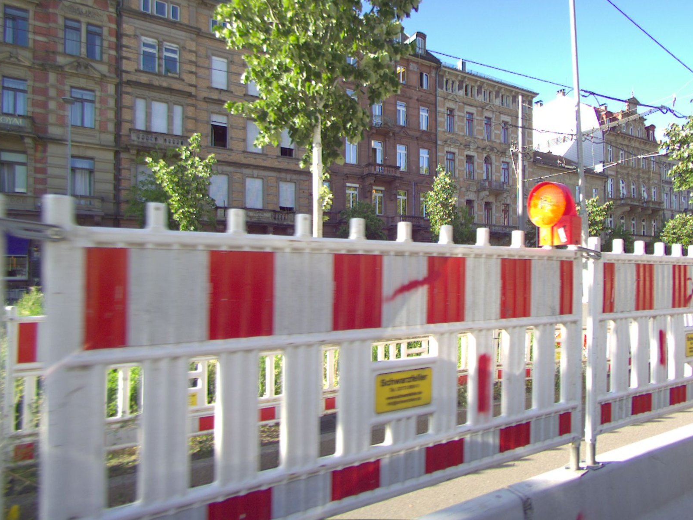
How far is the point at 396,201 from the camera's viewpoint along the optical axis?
114ft

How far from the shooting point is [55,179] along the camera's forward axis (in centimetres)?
2443

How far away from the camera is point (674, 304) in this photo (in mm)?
2503

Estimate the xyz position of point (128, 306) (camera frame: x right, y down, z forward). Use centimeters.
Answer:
(-537, 110, 1086)

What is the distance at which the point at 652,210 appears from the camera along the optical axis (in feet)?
167

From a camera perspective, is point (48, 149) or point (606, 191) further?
point (606, 191)

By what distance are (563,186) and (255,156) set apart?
49602 millimetres

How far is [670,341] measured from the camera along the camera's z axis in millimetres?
6397

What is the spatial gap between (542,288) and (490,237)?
39537mm

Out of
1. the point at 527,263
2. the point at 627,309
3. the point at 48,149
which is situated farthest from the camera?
the point at 48,149

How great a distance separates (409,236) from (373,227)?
8.55 metres

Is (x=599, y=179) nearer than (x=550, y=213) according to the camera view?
No

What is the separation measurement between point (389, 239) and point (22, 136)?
23503 mm

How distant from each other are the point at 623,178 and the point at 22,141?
56964 millimetres

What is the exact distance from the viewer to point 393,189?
33.9 meters

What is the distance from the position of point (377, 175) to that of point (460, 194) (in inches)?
373

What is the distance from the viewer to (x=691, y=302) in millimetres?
2653

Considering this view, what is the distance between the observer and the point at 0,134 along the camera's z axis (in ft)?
77.5

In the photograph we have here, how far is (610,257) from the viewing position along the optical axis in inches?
1913

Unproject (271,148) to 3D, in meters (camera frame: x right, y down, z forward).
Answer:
(-0.23, -0.33, 1.35)

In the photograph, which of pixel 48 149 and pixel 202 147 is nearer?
pixel 202 147

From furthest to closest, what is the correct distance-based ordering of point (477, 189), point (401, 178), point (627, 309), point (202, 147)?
point (477, 189), point (401, 178), point (627, 309), point (202, 147)

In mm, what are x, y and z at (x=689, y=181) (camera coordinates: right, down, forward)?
(7925, -1741, 9459)
